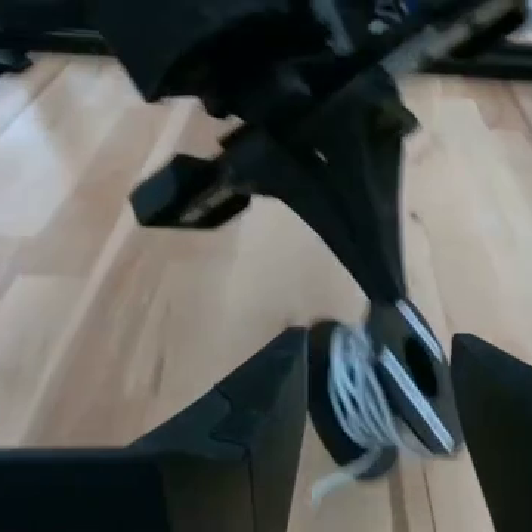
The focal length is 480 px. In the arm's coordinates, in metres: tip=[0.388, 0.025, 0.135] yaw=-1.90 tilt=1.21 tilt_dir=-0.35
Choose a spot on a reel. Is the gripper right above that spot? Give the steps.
Reel: at (371, 392)
Where the gripper would land: below the image
Gap right in the image ≈ 0.004 m
Gap up in the image ≈ 0.027 m
Image right, in the arm's axes = (cos(yaw), sin(yaw)) = (cos(-1.90), sin(-1.90)) = (-0.323, -0.946)
Image up, in the arm's axes = (-sin(yaw), cos(yaw)) = (0.946, -0.323)
Move = gap right * image right + gap up * image up = 0.004 * (-0.323, -0.946) + 0.027 * (0.946, -0.323) = (0.024, -0.013) m
Target = tip + move = (0.388, 0.025) + (0.024, -0.013) = (0.412, 0.012) m
Distance to move = sqrt(0.024^2 + (-0.013)^2) = 0.027 m
Lined up (within 0.02 m)? 0.027 >= 0.02, so no
